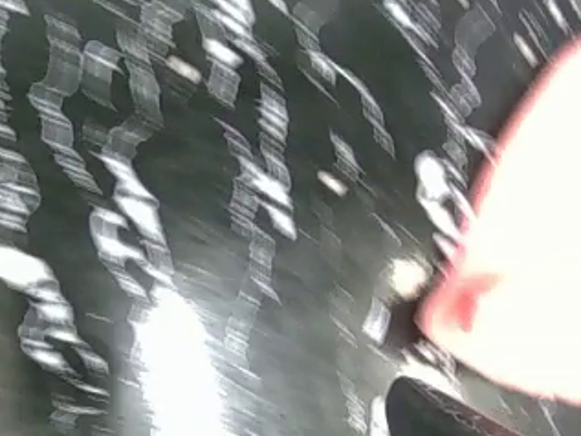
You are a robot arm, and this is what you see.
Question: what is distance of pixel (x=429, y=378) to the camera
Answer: 0.364 m

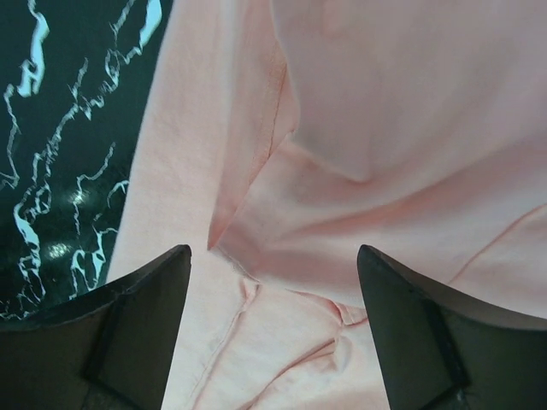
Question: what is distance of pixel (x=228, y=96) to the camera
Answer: 0.175 m

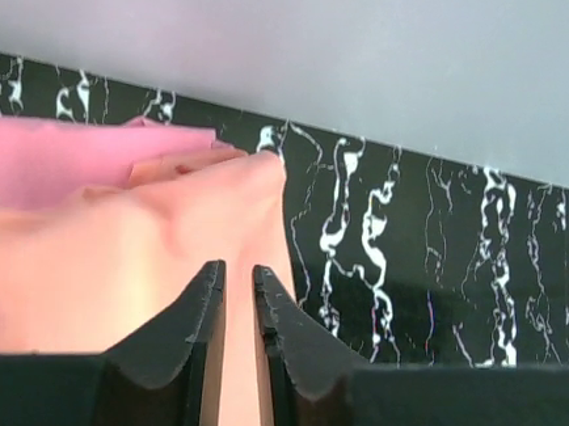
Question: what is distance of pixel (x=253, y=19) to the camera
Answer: 0.304 m

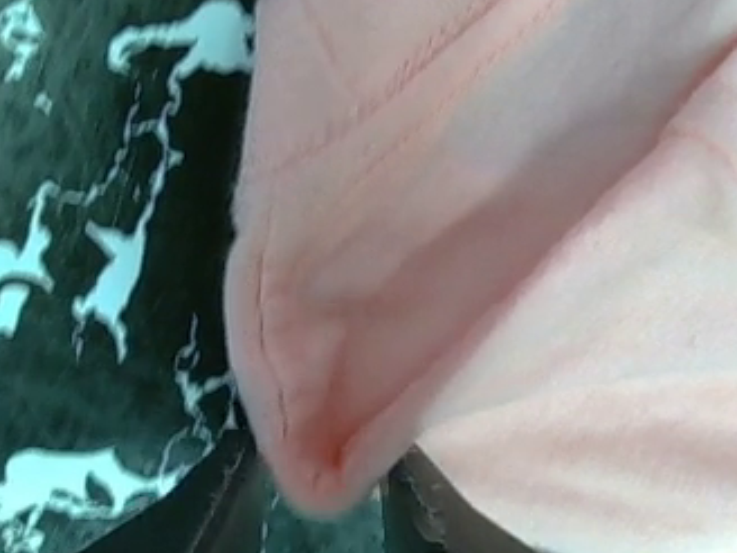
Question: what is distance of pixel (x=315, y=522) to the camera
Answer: 0.161 m

